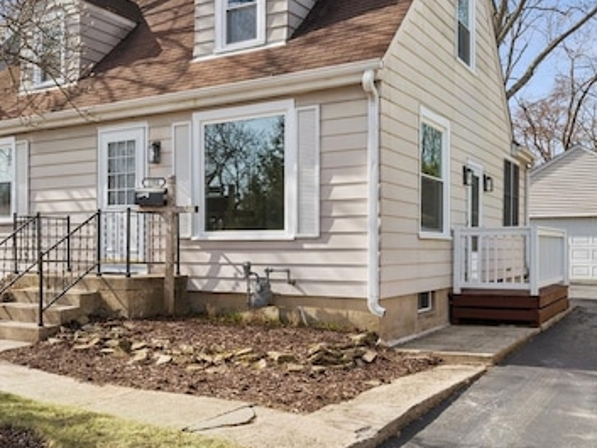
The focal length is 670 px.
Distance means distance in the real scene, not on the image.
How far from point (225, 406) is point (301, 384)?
92cm

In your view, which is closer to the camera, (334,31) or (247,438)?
(247,438)

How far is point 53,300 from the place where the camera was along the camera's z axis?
8655 mm

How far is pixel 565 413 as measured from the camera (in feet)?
17.7

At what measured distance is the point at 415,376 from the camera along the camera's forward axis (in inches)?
250

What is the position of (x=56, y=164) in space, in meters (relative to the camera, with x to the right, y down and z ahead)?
(-3.85, -0.94, 10.37)

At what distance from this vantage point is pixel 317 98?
26.3 ft

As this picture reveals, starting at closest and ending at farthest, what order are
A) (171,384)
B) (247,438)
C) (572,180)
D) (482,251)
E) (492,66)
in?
(247,438)
(171,384)
(482,251)
(492,66)
(572,180)

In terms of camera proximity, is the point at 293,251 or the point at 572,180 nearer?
the point at 293,251

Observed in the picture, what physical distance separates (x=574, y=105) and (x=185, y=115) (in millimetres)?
27313

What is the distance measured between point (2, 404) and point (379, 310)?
4149mm

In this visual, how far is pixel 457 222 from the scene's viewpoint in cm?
1025

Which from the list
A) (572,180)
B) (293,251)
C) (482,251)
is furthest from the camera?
(572,180)

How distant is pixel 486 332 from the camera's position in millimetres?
8889

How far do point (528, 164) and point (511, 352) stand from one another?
8.59 meters

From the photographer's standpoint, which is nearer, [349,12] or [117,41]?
[349,12]

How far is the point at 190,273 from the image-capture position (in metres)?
8.99

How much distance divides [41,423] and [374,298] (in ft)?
13.6

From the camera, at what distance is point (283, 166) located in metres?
8.29

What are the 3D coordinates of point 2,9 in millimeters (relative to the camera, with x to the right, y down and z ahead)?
(-2837, -2059, 6202)

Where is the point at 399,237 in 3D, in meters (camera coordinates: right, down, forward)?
(1.22, 0.16, 8.20)

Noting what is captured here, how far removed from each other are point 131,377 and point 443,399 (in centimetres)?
275

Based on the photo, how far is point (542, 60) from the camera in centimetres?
2206
